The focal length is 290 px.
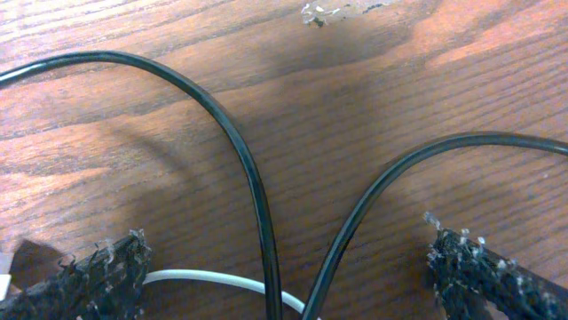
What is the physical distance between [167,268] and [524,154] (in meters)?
0.140

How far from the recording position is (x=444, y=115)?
11.6cm

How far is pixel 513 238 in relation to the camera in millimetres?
100

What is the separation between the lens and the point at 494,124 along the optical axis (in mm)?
114

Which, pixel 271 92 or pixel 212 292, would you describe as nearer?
pixel 212 292

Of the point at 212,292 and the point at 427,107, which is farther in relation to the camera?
the point at 427,107

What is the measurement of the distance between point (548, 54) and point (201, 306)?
0.173 metres

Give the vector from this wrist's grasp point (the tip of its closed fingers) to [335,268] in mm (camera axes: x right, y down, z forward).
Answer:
(19, 2, 3)

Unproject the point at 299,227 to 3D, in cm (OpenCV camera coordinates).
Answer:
(0.6, 2.4, 10.3)

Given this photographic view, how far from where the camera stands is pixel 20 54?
0.131 metres

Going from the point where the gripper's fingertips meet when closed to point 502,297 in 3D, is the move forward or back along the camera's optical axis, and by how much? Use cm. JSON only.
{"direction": "back", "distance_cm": 3.2}

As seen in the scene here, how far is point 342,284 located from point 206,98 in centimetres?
8.8

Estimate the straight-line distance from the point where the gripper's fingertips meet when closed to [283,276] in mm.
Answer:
6

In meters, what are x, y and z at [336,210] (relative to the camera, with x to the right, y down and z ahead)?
(0.020, 0.019, 0.105)

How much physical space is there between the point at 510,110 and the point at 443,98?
0.027 metres

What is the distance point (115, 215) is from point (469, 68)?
0.155 metres

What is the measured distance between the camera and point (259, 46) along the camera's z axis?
129 mm

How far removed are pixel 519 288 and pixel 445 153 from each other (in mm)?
58

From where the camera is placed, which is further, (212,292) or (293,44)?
(293,44)

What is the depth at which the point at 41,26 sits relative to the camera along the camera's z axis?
0.136 metres

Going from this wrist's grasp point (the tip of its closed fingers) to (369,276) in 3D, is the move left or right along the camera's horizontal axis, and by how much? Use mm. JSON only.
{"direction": "right", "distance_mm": 30}

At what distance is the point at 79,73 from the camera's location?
12.7 cm

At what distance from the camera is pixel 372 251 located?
10.0 cm

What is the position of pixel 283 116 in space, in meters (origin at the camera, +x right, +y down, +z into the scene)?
(0.001, -0.017, 0.117)

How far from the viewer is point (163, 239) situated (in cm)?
10.3
